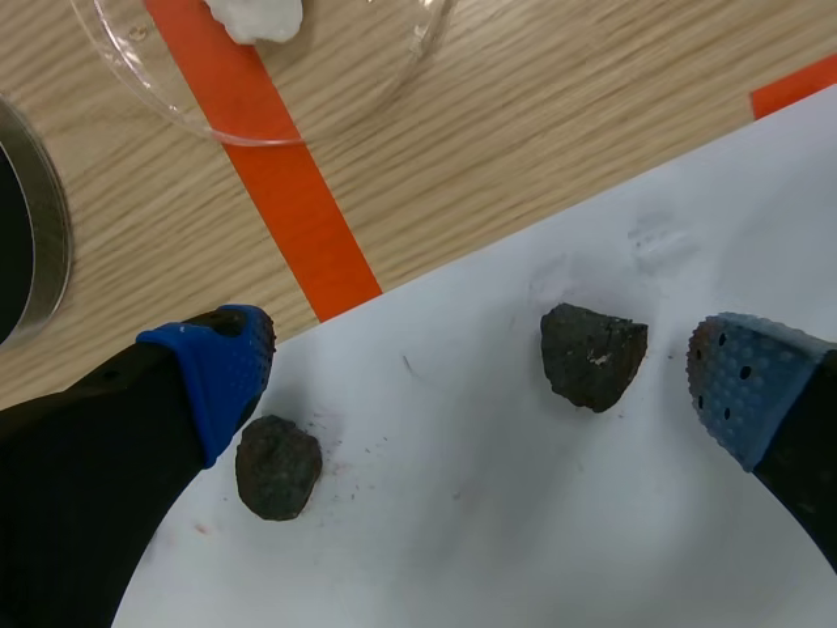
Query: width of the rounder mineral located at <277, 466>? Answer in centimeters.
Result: 2.3
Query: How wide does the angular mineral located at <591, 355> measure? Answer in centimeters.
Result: 2.3
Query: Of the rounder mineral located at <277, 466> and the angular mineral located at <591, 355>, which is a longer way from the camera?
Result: rounder mineral
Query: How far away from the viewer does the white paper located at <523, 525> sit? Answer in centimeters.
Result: 15.1
